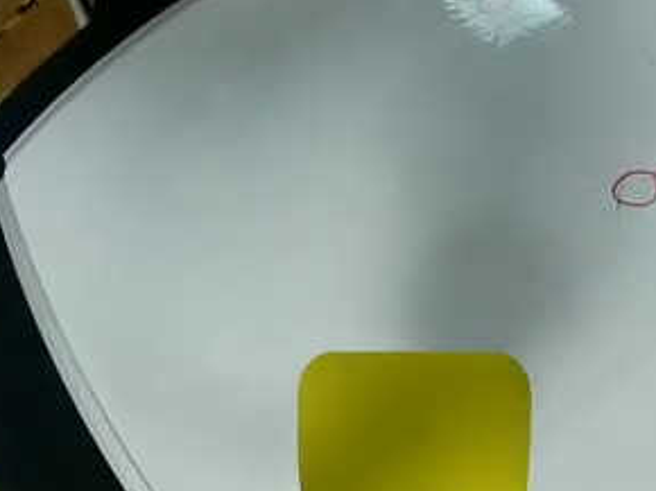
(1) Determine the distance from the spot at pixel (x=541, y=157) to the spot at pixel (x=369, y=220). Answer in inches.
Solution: The distance is about 4.3 inches.
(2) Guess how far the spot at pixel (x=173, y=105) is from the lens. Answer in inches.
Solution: About 12.1 inches from the camera.
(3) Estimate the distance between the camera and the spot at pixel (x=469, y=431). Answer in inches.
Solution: About 3.3 inches.
